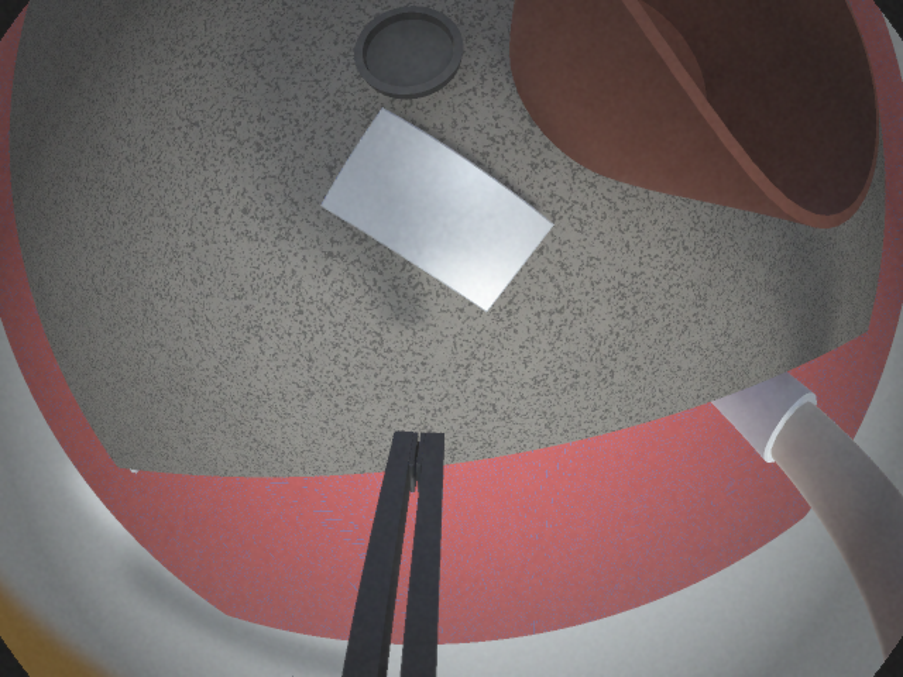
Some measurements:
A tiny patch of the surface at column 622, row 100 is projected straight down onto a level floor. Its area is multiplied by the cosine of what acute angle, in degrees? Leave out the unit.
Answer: 89
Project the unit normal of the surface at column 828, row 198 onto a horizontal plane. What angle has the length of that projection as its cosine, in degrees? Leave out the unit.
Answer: 0
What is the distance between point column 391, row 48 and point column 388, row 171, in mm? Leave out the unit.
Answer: 69
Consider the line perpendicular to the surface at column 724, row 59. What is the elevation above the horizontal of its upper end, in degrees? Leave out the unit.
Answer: 6
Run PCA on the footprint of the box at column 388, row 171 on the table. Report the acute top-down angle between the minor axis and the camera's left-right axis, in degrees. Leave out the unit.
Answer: 54
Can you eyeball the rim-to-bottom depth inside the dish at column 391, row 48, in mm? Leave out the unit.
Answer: 8
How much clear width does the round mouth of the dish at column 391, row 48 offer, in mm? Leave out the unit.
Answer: 42
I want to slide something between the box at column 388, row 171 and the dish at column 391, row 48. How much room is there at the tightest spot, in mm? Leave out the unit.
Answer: 10
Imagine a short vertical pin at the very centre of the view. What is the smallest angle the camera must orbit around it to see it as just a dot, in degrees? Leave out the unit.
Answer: 25
